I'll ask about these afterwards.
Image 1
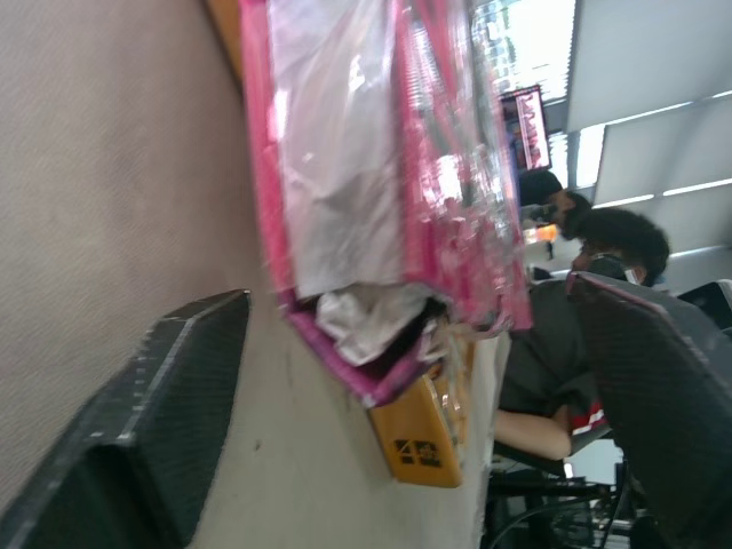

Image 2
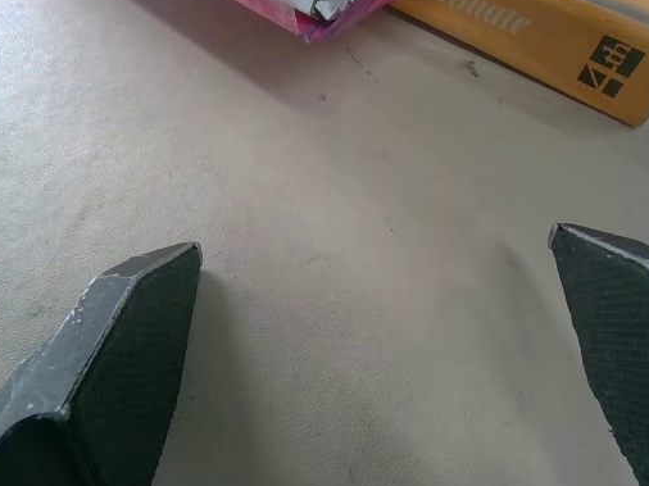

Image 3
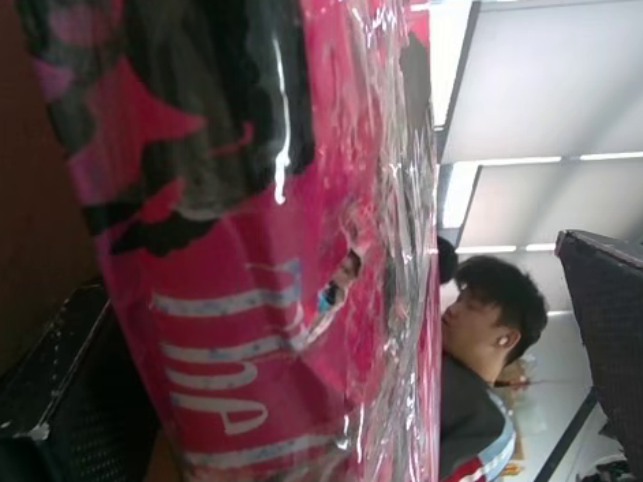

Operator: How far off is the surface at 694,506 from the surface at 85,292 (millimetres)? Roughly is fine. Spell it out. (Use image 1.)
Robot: One hundred one millimetres
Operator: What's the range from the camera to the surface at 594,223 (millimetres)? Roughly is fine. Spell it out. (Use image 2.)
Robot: One hundred twenty-three millimetres
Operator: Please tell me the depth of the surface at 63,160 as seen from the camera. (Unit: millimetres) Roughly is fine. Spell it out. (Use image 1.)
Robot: Eighty-one millimetres
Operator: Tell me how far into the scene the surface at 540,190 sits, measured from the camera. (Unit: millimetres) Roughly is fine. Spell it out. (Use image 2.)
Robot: One hundred twenty-eight millimetres
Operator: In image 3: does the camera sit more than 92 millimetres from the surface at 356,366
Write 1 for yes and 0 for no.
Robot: 0
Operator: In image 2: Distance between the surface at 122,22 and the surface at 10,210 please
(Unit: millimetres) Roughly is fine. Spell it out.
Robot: Sixty-four millimetres
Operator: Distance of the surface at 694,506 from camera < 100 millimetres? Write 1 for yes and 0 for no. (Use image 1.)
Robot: 1
